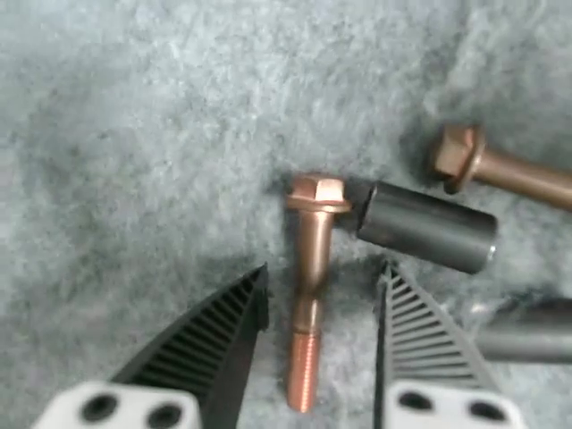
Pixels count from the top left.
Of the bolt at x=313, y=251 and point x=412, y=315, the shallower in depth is point x=412, y=315.
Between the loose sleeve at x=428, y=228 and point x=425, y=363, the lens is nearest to point x=425, y=363.
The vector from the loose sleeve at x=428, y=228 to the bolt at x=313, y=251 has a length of 3.3 cm.
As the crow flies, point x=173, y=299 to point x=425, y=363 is 8.8 cm.
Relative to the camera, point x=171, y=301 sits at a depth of 14.1 cm.
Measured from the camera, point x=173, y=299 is 14.0 cm away.
